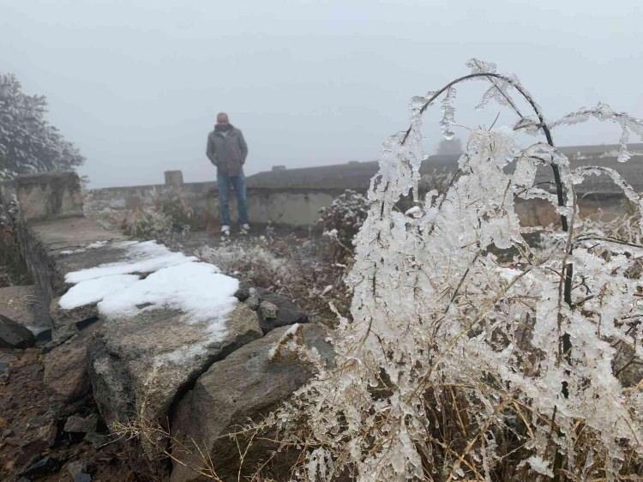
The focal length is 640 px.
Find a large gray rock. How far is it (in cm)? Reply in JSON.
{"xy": [157, 359], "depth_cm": 224.1}
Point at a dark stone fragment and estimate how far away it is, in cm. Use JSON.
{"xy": [282, 311], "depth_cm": 277.5}
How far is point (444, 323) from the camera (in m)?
1.815
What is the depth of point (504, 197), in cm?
160.9
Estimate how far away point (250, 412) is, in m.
2.043
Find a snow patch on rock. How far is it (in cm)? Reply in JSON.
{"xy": [156, 287], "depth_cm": 290.3}
